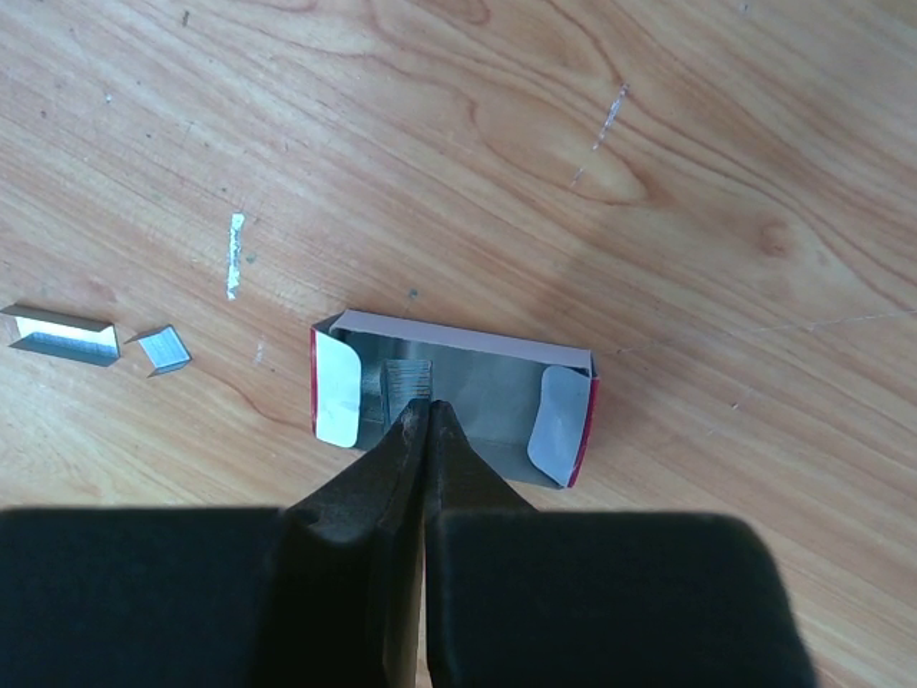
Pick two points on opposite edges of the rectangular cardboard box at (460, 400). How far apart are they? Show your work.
Physical size ≈ 7.4 cm
Endpoints: (313, 375), (589, 422)
Apparent size = √((589 - 313)² + (422 - 375)²) = 280 px
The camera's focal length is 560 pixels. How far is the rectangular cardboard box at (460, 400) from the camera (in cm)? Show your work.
Depth = focal length · physical size / apparent size = 560 · 7.4 / 280 = 14.8 cm
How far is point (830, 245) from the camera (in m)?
0.126
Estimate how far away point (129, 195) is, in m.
0.150
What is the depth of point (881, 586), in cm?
16.9
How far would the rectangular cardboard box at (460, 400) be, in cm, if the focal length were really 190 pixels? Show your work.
Depth = focal length · physical size / apparent size = 190 · 7.4 / 280 = 5.0 cm
